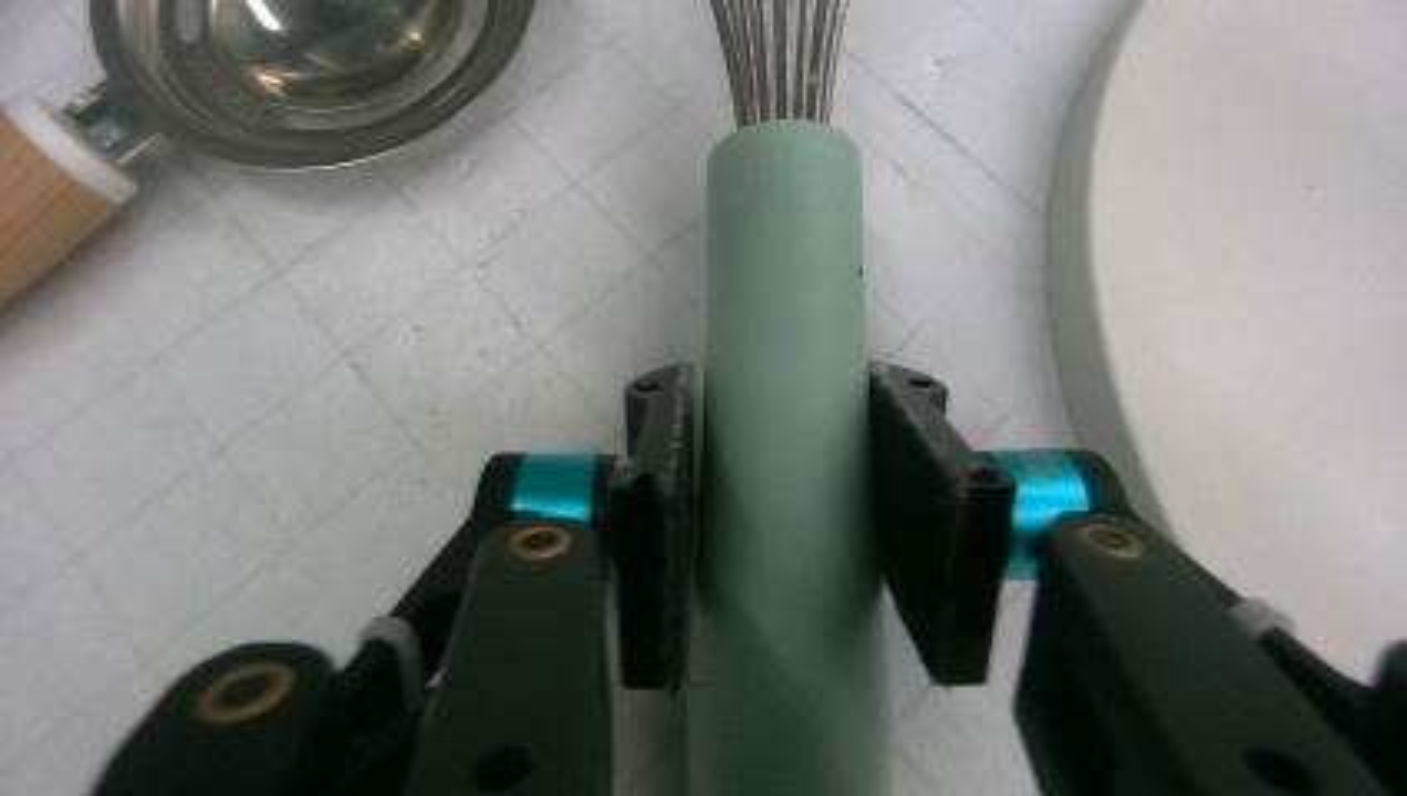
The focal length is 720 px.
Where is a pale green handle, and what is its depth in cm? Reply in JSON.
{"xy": [788, 691], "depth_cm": 7.6}
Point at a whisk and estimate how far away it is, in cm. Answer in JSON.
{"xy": [788, 71], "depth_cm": 9.8}
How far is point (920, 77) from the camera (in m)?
0.133
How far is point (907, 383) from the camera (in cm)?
8.6
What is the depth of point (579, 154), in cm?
12.6
